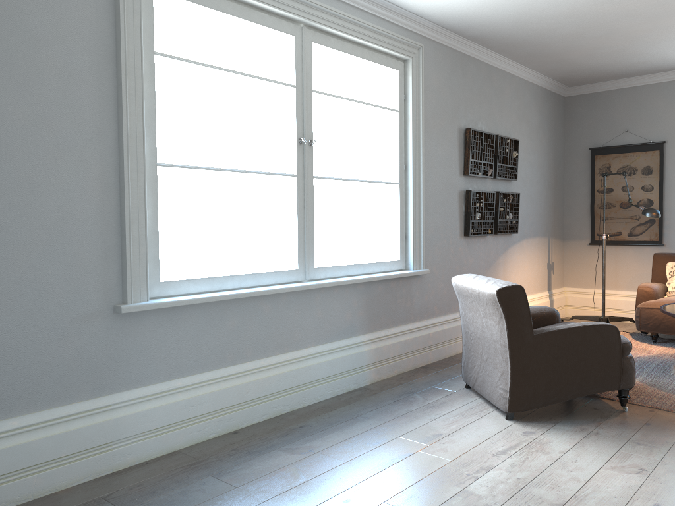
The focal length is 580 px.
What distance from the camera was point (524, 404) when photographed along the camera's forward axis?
3.35 m

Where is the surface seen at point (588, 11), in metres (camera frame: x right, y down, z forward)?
(1.91, -1.80, 4.43)

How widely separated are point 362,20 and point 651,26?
8.29 ft

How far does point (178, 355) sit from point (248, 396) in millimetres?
531

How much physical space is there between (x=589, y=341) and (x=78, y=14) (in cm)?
315

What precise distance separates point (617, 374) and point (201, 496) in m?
2.43

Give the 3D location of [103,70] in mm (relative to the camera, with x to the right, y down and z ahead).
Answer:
(-1081, -826, 2696)

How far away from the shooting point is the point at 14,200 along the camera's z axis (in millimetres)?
2420

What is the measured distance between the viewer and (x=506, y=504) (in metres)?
2.37

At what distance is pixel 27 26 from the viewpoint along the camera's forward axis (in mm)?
2445

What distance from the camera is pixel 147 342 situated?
289cm

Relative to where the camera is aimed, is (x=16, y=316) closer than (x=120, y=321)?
Yes

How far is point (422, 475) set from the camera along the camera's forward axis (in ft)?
8.71

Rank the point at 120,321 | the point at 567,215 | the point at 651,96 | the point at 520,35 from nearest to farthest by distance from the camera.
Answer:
the point at 120,321 → the point at 520,35 → the point at 651,96 → the point at 567,215

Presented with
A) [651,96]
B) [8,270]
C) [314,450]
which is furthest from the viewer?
[651,96]

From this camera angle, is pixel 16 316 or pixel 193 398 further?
pixel 193 398

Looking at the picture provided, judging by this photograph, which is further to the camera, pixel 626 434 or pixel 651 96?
pixel 651 96

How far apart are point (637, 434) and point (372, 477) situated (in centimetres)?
154

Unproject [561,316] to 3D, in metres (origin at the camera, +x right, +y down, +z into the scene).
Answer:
(2.66, 0.80, 6.96)

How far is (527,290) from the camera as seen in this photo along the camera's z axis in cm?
630

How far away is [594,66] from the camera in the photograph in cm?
601

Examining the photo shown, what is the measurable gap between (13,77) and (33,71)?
9 cm

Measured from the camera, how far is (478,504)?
2.38 meters
